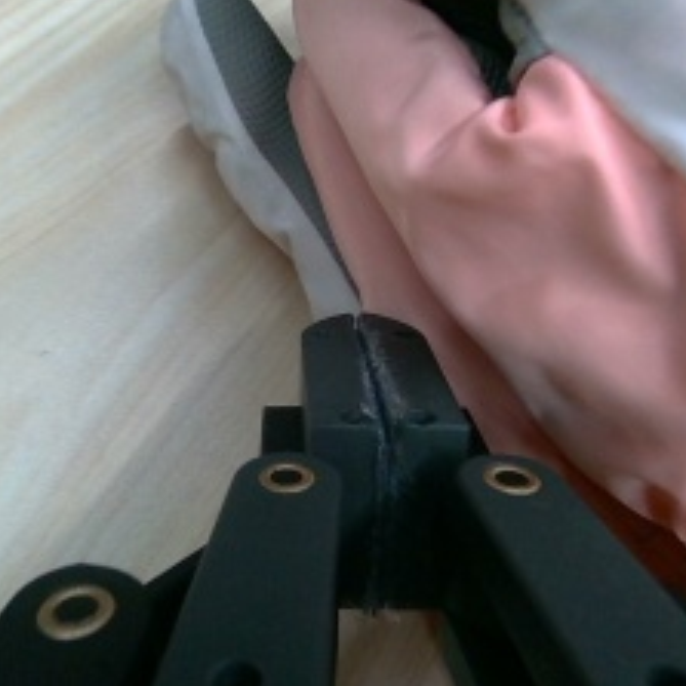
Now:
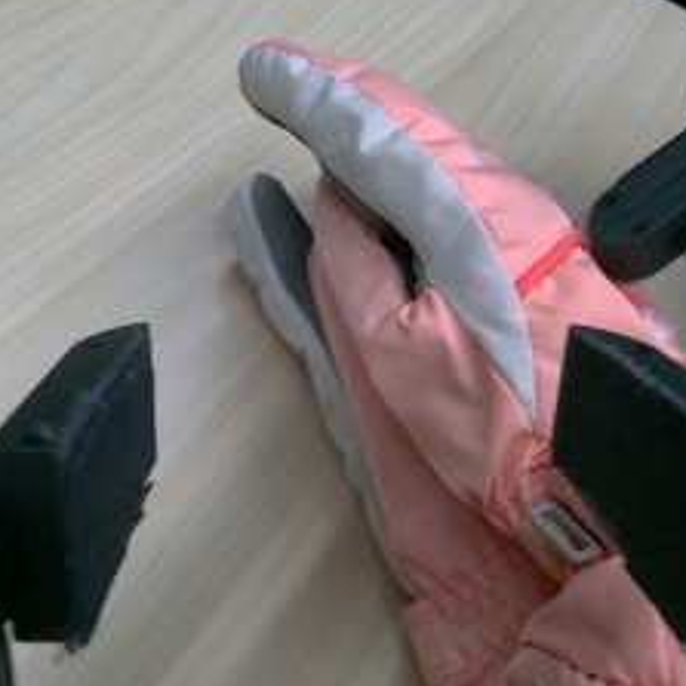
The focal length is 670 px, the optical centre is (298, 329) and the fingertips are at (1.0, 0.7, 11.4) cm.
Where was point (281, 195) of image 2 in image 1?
[241, 1]
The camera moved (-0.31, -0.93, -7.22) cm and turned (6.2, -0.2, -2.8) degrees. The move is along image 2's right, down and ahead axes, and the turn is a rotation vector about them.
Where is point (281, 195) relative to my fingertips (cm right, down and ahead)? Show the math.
Same point in image 1: (241, 1)
Lens distortion: small
Without the rotation = (241, 1) rotated by (-6.2, 0.2, 2.8) degrees = (260, 85)
Disparity in y = 85 − 195 = -110 px
Pixels from centre = 85 − 329 = -244 px
Depth = (focal length × move down − pixels from centre × move ahead) ÷ disparity = (670 × (-0.93) − (-244) × (-7.22)) ÷ (-110) = (-623.1 − 1761.68) ÷ (-110) = -2384.78 ÷ (-110) = 21.7 cm
Right of the camera = (x − centre x) × depth ÷ focal length = (281 − 298) × 21.7 ÷ 670 = -0.6 cm
Down from the camera = (y − centre y) × depth ÷ focal length = (195 − 329) × 21.7 ÷ 670 = -4.3 cm
Offset = (right, down, depth) − fingertips = (-0.6, -4.3, 21.7) − (1.0, 0.7, 11.4) = (-1.6, -5.0, 10.3) cm
Between the fingers? no
